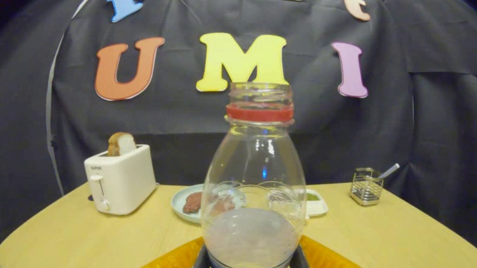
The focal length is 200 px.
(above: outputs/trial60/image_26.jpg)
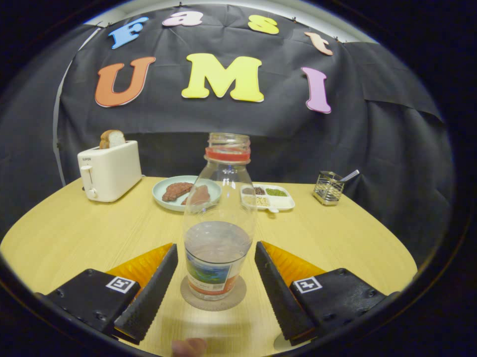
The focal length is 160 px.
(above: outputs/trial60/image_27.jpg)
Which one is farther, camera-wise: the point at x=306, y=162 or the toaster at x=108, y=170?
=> the point at x=306, y=162
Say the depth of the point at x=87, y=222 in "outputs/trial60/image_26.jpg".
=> about 33.0 cm
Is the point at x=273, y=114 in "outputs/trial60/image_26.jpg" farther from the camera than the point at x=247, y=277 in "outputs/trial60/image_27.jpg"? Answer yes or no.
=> no
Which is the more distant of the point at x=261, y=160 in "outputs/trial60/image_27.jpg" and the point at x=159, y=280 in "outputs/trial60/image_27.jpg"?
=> the point at x=261, y=160 in "outputs/trial60/image_27.jpg"
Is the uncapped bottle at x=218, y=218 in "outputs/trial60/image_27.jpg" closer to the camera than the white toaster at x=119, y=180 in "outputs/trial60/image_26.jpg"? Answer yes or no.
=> yes
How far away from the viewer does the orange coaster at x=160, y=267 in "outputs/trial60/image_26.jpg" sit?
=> about 8.2 cm
